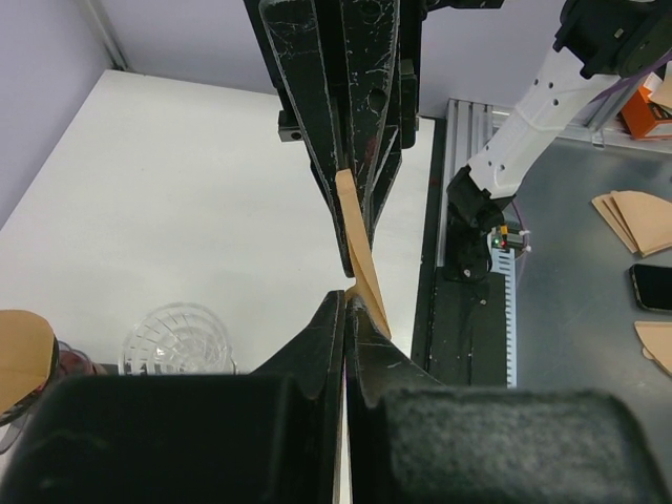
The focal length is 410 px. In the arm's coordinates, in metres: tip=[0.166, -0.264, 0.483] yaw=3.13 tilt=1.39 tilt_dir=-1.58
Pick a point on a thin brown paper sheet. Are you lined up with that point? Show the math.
Thin brown paper sheet: at (26, 335)
Going straight down, the gripper lands at: (343, 436)
Gap right in the picture: about -0.296 m
Gap up in the picture: about 0.060 m
Picture right, in the arm's axes = (cos(yaw), sin(yaw)) = (cos(3.13), sin(3.13)) = (-1.000, 0.012)
Picture up, in the arm's axes = (-sin(yaw), cos(yaw)) = (-0.012, -1.000)
Move = gap right * picture right + gap up * picture up = -0.296 * (-1.000, 0.012) + 0.060 * (-0.012, -1.000) = (0.295, -0.064) m
New position = tip + move = (0.166, -0.264) + (0.295, -0.064) = (0.461, -0.328) m
Length of the move = sqrt(0.295^2 + (-0.064)^2) = 0.302 m
Lined up (within 0.02 m)? 0.302 >= 0.02, so no
